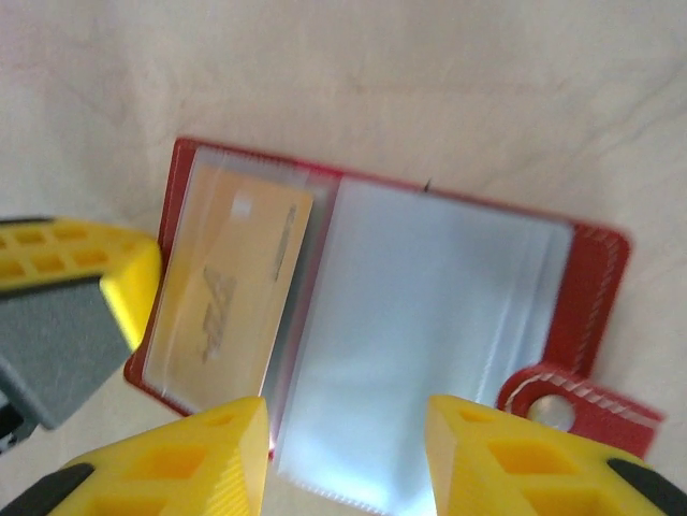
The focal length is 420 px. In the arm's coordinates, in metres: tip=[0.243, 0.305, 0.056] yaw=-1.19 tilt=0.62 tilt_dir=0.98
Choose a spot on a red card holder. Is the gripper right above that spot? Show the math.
Red card holder: at (585, 280)
Going straight down, the gripper lands at: (392, 378)
Gap right in the picture ~ 0.054 m
Gap up in the picture ~ 0.029 m
Picture right, in the arm's axes = (cos(yaw), sin(yaw)) = (cos(-1.19), sin(-1.19)) = (0.372, -0.928)
Picture up, in the arm's axes = (-sin(yaw), cos(yaw)) = (0.928, 0.372)
Move = gap right * picture right + gap up * picture up = 0.054 * (0.372, -0.928) + 0.029 * (0.928, 0.372) = (0.047, -0.039) m
New position = tip + move = (0.243, 0.305) + (0.047, -0.039) = (0.290, 0.266) m
Distance to move = sqrt(0.047**2 + (-0.039)**2) = 0.061 m
Lined up (within 0.02 m)? 0.061 >= 0.02, so no
